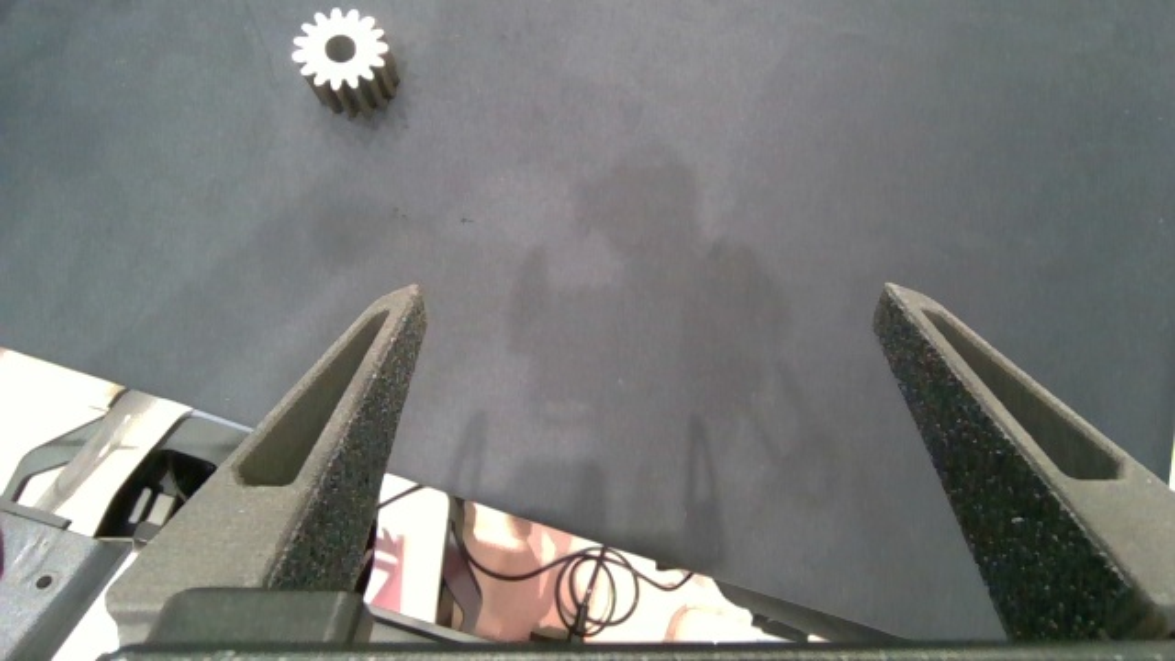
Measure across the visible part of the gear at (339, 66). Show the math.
Actual size: about 4.1 cm
Endpoints: (311, 87), (383, 36)
Apparent size = sqrt((383 - 311)^2 + (87 - 36)^2) = 88 px
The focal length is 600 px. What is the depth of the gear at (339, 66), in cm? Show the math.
Depth = focal length * actual size / apparent size = 600 * 4.1 / 88 = 28.0 cm
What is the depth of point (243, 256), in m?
0.279
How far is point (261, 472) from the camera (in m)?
0.081
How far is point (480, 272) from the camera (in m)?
0.287
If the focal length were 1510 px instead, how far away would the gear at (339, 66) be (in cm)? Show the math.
Depth = focal length * actual size / apparent size = 1510 * 4.1 / 88 = 70.4 cm
